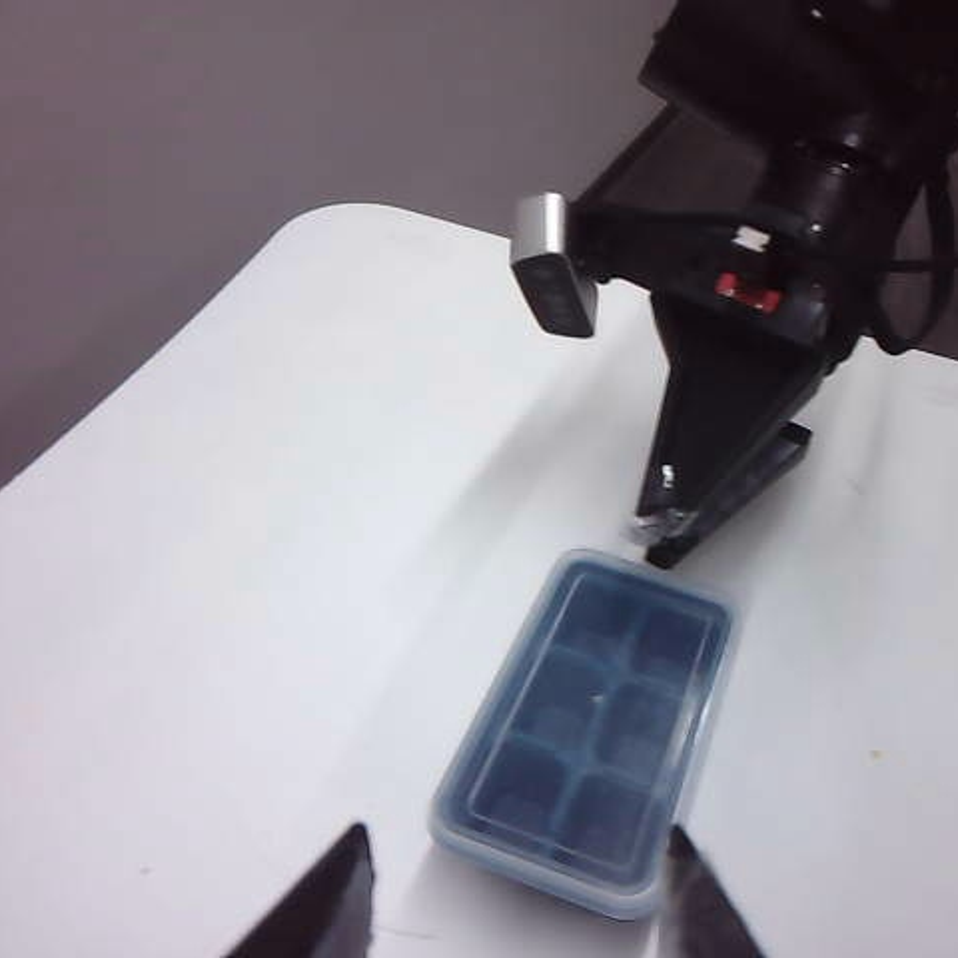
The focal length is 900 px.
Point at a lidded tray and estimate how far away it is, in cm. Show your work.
Position in the image: (587, 729)
Edge pixels: (532, 887), (658, 572)
Apparent size = √((658 - 532)² + (887 - 572)²) = 339 px
True size ≈ 10.7 cm
Distance = focal length × true size / apparent size = 900 × 10.7 / 339 = 28.4 cm
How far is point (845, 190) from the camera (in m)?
0.303
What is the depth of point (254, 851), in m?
0.273
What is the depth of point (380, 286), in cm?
50.0
